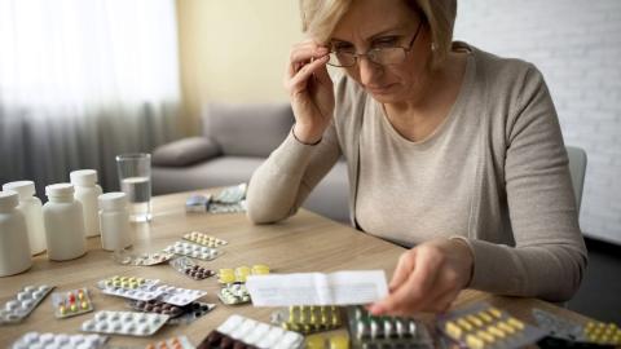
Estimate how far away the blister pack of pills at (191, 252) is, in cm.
90.6
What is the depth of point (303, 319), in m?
0.622
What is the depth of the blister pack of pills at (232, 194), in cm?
124.6
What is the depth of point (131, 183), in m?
1.112
